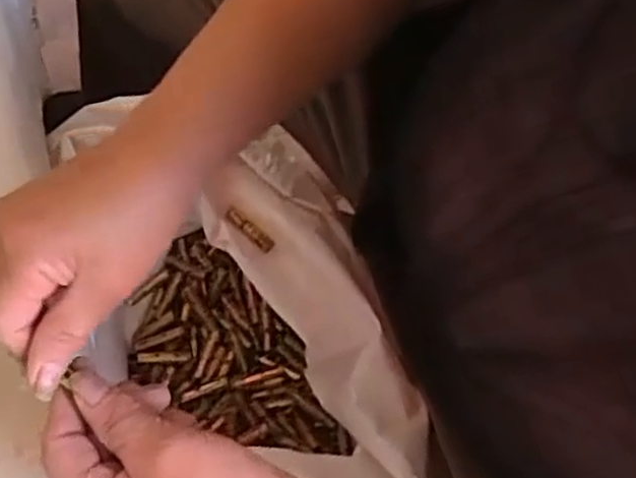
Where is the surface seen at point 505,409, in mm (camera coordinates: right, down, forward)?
(81, 75, 368)

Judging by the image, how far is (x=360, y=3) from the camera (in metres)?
0.39

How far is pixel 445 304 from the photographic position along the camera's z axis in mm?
376

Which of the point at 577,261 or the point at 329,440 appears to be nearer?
the point at 577,261

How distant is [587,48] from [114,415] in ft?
0.80

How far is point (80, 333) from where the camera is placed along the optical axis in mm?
336

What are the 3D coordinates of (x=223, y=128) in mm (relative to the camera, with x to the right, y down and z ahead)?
(-47, -54, 364)

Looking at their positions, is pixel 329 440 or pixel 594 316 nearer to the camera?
pixel 594 316

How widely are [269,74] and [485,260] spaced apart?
13.4 cm

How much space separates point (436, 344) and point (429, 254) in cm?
5.1

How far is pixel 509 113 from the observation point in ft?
1.05

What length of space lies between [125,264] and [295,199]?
20.9cm

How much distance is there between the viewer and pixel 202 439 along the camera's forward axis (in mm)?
327

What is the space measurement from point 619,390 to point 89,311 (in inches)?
8.45

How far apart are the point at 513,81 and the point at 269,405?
0.36 meters

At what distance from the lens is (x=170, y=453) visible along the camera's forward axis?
0.32 m

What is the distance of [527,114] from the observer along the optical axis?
31.3 cm

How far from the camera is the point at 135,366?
1.902 feet

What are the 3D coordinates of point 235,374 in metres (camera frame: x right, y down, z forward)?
(-0.068, 0.107, 0.613)

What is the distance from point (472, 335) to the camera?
1.198ft
